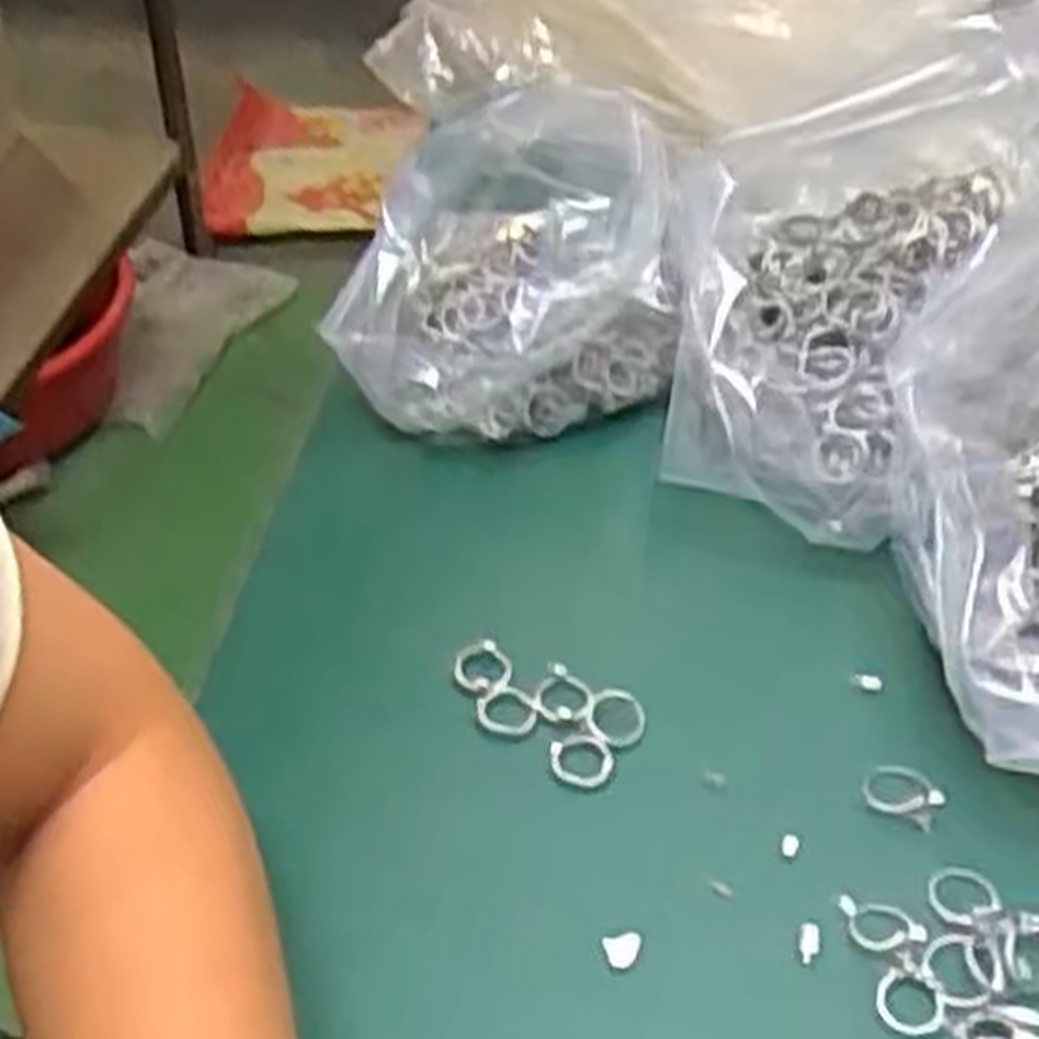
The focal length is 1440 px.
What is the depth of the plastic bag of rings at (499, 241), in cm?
60.7
